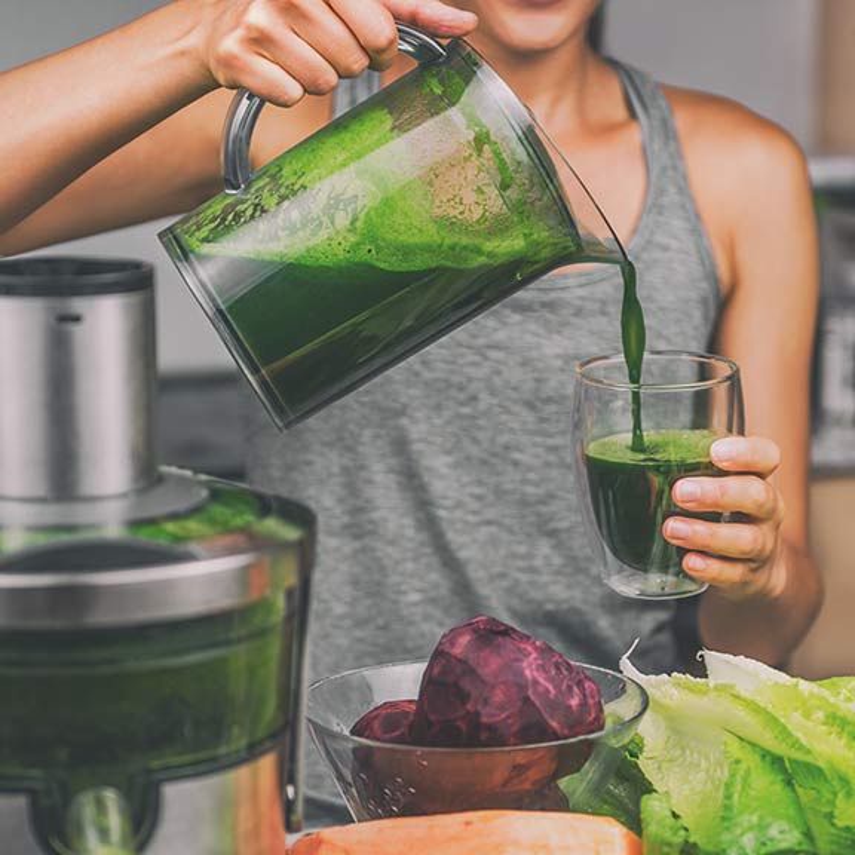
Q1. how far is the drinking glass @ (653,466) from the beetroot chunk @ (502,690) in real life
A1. 22.6 centimetres

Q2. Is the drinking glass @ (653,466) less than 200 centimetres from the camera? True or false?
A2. True

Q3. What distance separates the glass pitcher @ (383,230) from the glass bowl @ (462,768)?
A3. 24.3 centimetres

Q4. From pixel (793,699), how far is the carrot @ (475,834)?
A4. 15.4 centimetres

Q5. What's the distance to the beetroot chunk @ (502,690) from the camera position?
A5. 95.9 centimetres

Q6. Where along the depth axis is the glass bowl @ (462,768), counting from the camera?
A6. 95.4 centimetres

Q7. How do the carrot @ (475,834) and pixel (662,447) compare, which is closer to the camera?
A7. The carrot @ (475,834)

